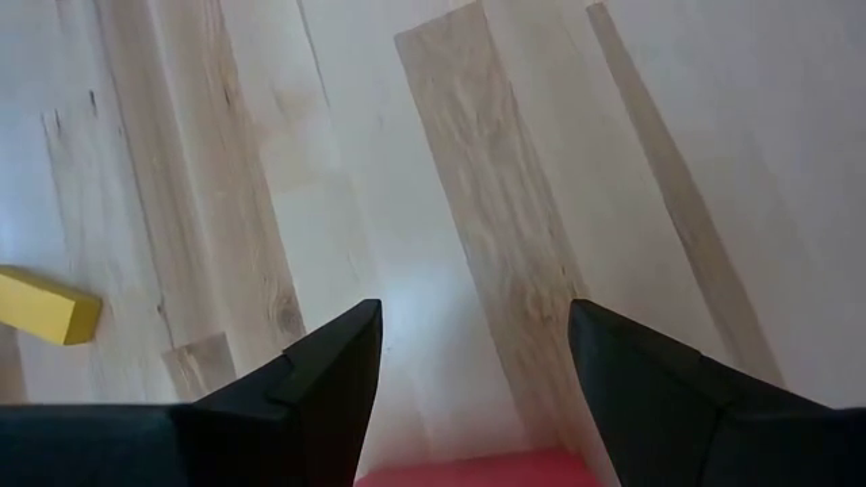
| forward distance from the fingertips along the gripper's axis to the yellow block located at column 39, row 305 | 110 mm. |
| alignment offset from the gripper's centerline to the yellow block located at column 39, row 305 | 223 mm to the left, 53 mm down. |
